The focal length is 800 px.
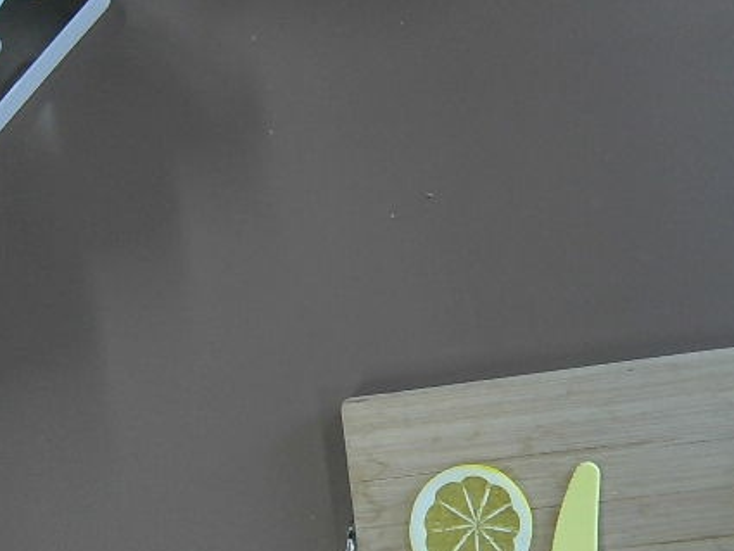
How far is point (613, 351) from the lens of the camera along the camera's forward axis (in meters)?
0.39

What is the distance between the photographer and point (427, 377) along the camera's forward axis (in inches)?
15.78

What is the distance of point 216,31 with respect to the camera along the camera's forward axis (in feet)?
1.45

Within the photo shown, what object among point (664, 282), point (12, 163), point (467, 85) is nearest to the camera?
point (664, 282)

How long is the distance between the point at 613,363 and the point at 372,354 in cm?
11.9

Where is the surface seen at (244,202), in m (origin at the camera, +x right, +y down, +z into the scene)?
(-0.064, -0.038, 0.426)

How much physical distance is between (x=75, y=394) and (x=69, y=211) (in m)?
0.10

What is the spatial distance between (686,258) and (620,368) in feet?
0.22

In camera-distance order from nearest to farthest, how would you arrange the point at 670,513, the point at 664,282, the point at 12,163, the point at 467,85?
the point at 670,513
the point at 664,282
the point at 467,85
the point at 12,163

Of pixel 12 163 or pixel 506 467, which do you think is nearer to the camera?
pixel 506 467

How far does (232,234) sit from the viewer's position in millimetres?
424

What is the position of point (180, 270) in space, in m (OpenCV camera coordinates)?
(-0.097, -0.002, 0.426)

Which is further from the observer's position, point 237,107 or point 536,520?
point 237,107

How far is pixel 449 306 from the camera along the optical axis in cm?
40.4

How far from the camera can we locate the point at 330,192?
421 millimetres

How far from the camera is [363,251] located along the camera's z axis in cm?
41.4

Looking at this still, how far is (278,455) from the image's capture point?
405 mm

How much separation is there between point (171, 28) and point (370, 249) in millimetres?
163

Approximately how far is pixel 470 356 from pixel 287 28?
19.9 centimetres

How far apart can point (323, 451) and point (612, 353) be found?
15.2 centimetres

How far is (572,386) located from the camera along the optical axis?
14.84 inches

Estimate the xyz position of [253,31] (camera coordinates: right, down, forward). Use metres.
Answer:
(-0.060, -0.129, 0.438)

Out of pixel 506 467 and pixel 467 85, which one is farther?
pixel 467 85
